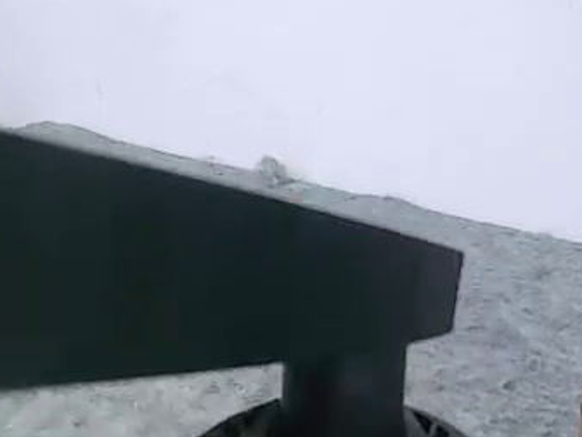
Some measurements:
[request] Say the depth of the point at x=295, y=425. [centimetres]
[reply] 11.5
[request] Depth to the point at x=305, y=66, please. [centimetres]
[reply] 50.6
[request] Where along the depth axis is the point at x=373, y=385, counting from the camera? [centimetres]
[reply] 11.1
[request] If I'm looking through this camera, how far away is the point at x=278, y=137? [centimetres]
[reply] 53.7
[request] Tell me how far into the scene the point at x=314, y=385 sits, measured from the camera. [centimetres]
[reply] 11.1
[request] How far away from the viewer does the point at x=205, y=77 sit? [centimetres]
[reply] 55.4
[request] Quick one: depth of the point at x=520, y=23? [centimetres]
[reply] 41.6
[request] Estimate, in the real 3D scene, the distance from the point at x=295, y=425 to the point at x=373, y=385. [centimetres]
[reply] 1.3
